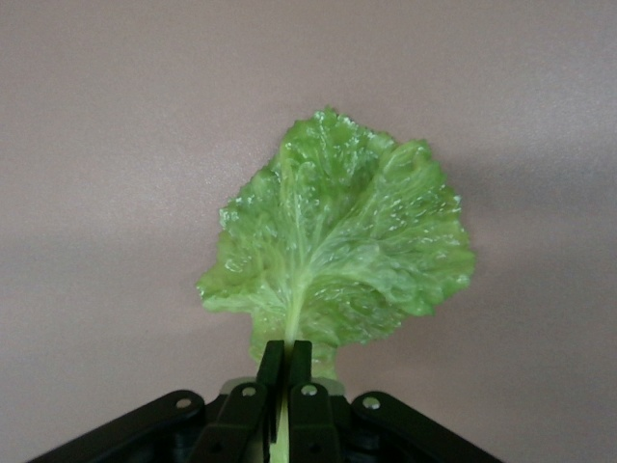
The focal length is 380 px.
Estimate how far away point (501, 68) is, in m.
0.18
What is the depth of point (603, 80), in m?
0.17
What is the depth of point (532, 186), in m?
0.18
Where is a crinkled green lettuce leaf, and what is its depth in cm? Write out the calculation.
Pixel: (343, 241)
Endpoints: (217, 311), (440, 169)
Apparent size = √((440 - 217)² + (311 - 169)²) = 264 px
Actual size ≈ 13.5 cm
Distance = focal length · actual size / apparent size = 380 · 13.5 / 264 = 19.4 cm
